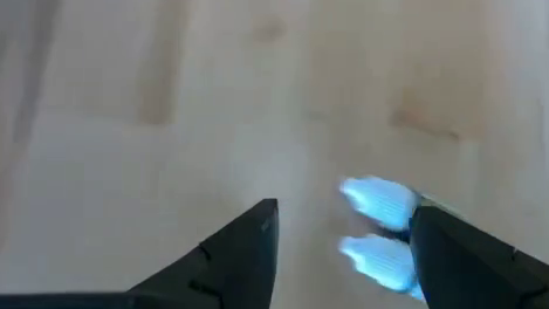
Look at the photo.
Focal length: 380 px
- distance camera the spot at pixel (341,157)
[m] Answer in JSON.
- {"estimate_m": 0.162}
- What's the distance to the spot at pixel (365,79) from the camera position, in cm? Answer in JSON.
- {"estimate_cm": 16.7}
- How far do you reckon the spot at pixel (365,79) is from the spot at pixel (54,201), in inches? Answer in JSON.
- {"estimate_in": 5.2}
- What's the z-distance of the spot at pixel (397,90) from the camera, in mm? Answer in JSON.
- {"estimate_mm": 166}
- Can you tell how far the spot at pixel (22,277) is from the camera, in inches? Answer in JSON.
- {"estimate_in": 5.5}
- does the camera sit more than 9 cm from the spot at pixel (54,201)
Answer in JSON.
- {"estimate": true}
